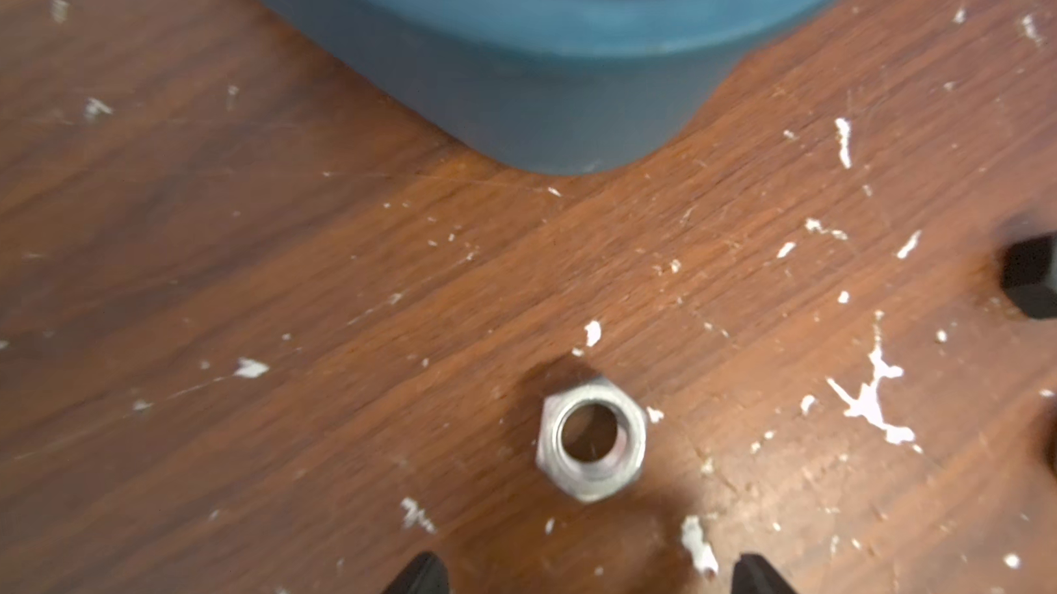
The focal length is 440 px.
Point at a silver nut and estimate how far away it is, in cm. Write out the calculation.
Location: (589, 482)
Opposite edges: (540, 432), (645, 448)
Size in the image = sqrt((645 - 540)**2 + (448 - 432)**2) = 106 px
Actual size ~ 2.4 cm
Distance from the camera = focal length * actual size / size in the image = 440 * 2.4 / 106 = 10.0 cm
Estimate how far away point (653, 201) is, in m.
0.111
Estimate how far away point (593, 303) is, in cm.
10.8
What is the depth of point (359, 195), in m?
0.105
